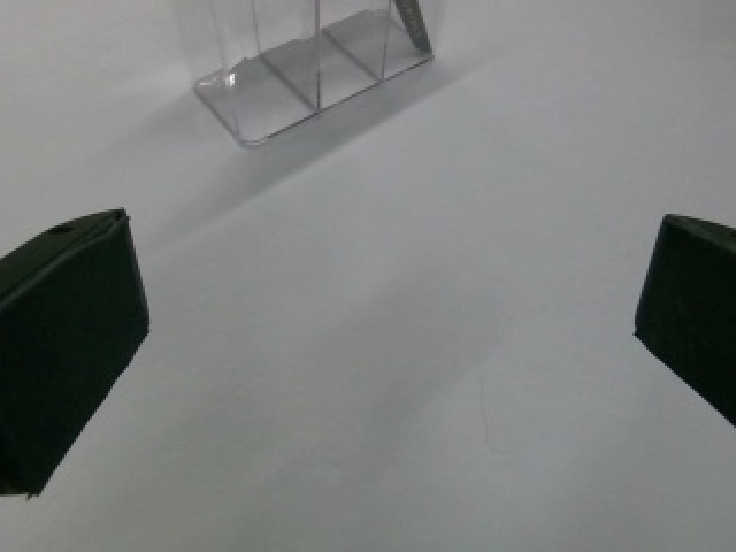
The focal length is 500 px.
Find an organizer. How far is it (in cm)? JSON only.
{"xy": [307, 51], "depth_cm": 22.0}
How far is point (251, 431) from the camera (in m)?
0.175
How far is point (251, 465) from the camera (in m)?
0.170
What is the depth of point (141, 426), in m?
0.174
